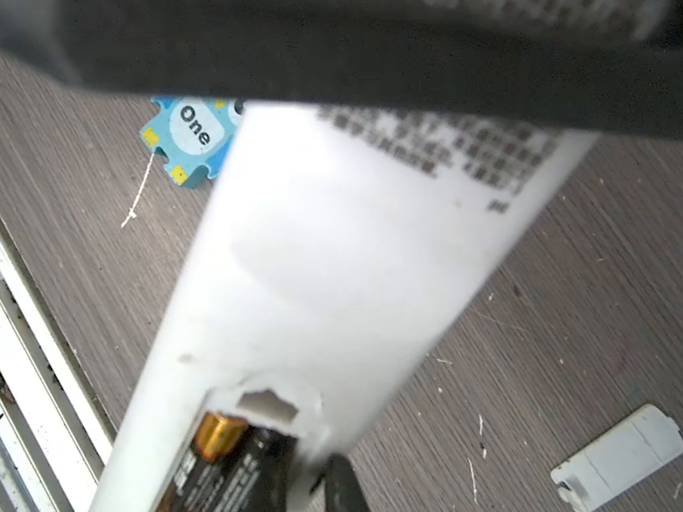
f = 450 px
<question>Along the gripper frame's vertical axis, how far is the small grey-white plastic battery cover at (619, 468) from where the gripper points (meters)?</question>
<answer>0.113 down</answer>
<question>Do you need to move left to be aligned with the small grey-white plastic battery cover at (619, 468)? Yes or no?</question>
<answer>No.</answer>
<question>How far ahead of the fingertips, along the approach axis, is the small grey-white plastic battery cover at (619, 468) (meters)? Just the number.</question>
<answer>0.082</answer>
